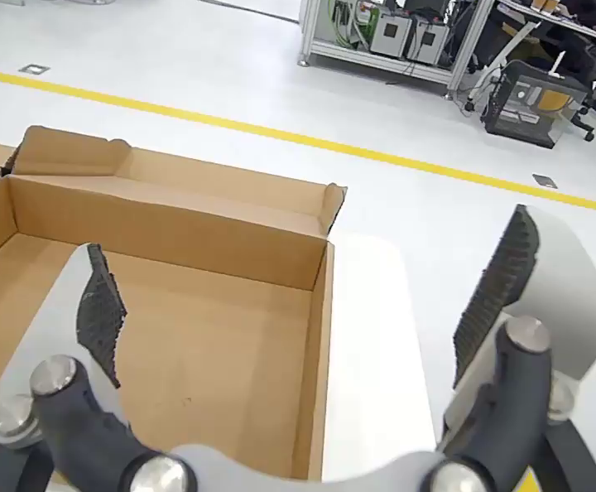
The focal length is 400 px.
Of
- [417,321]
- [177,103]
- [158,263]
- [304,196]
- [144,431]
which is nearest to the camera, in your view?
[144,431]

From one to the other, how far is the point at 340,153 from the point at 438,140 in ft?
2.379

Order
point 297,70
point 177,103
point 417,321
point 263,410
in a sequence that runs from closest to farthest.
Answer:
point 263,410 < point 417,321 < point 177,103 < point 297,70

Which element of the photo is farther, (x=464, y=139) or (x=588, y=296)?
(x=464, y=139)

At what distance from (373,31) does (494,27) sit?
91.8cm

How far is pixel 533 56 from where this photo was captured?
103.38 inches

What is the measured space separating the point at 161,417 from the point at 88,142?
0.360 meters

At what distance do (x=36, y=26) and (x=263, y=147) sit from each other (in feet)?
6.501

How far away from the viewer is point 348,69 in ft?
9.606

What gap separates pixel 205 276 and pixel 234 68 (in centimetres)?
251.6

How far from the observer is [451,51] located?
2.862 metres

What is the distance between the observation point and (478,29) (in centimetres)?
261.9

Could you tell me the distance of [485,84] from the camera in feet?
8.993

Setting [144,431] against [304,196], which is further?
[304,196]

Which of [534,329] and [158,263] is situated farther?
[158,263]

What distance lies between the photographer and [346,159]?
6.549 feet

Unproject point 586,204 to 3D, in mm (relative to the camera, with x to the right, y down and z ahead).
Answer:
(1599, -223, 2109)

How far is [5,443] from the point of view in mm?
76

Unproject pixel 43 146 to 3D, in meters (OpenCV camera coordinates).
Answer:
(-0.270, -0.103, 0.413)

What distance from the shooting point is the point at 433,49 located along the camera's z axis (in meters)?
2.746

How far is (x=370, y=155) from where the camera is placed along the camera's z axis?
206.3 centimetres

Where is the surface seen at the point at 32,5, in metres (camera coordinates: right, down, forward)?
(-2.038, -1.815, 2.881)

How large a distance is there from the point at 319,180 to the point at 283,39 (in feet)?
6.433
